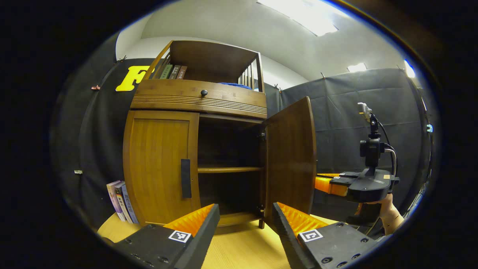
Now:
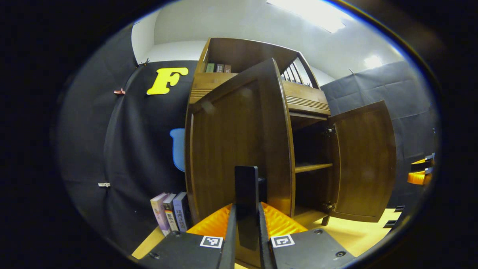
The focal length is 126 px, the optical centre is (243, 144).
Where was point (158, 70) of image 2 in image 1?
[130, 68]
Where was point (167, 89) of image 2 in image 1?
[132, 87]
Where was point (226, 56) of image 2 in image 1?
[186, 57]
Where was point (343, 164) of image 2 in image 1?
[271, 168]
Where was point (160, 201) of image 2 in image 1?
[113, 186]
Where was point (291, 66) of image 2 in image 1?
[248, 67]
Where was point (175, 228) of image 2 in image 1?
[126, 211]
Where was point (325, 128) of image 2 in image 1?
[260, 131]
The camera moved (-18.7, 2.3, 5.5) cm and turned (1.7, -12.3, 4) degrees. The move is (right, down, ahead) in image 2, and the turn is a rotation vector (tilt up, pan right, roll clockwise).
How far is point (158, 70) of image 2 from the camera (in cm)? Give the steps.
In image 1: (130, 68)
Lens distortion: too large to triangulate
Estimated depth: about 70.5 cm
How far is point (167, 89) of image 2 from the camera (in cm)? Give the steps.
In image 1: (132, 87)
Lens distortion: too large to triangulate
Estimated depth: about 71.7 cm
